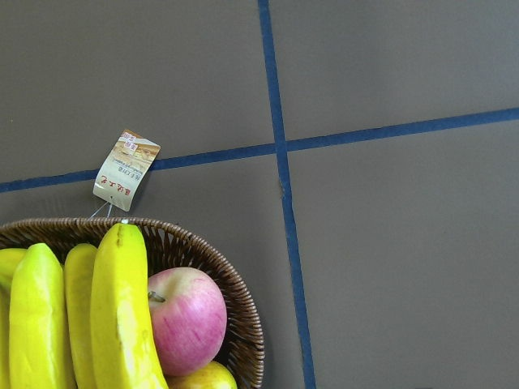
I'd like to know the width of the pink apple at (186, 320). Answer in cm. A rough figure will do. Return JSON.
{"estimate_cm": 6}
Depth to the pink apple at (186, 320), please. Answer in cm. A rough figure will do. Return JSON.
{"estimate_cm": 28}
